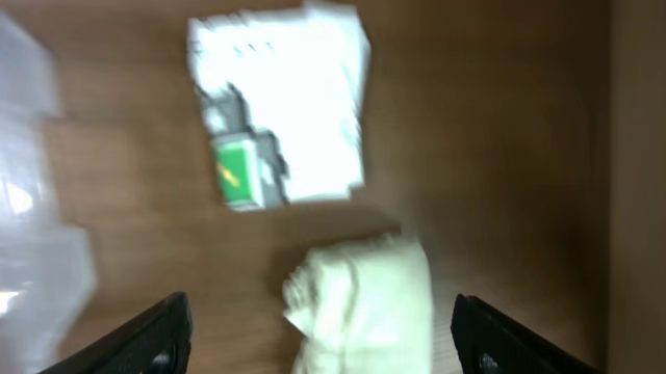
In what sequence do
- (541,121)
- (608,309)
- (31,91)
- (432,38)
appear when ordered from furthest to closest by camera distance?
(608,309) → (541,121) → (432,38) → (31,91)

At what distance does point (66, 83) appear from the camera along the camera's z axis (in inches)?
11.71

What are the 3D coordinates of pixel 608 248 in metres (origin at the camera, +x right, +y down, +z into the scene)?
(0.429, 0.097, 0.515)

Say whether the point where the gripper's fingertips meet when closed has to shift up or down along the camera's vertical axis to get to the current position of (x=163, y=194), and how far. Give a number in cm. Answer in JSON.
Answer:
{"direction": "up", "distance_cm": 2.6}

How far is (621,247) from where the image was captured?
50.3 cm

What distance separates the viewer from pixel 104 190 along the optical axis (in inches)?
12.30

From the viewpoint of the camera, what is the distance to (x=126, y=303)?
0.33 metres

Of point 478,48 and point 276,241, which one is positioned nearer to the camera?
point 276,241

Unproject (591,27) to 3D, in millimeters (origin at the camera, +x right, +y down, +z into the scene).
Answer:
(368, -223, 470)

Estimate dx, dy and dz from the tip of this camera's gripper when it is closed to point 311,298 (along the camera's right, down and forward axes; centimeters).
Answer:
(-1.7, 7.4, 22.9)

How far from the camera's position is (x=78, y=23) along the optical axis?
0.30m

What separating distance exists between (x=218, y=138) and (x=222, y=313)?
0.18 meters

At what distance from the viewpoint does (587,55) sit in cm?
47.2

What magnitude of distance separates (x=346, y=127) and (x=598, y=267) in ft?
1.53

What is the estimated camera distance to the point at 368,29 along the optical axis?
37.5cm

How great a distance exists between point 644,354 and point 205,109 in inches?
26.97

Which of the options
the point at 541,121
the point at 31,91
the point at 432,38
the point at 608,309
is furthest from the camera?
the point at 608,309

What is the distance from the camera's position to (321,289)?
31.4cm

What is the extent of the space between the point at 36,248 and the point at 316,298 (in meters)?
0.26

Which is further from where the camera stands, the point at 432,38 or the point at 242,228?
the point at 432,38

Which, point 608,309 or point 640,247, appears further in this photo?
point 608,309

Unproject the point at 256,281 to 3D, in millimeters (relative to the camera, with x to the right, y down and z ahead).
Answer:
(-79, 102, 361)

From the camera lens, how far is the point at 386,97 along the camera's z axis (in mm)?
387

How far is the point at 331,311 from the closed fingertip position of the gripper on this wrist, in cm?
23.5

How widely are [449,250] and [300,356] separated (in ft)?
0.72

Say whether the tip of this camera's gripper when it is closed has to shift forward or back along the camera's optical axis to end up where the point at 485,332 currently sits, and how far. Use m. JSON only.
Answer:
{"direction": "back", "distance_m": 0.018}

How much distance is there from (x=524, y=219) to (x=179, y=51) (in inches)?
18.51
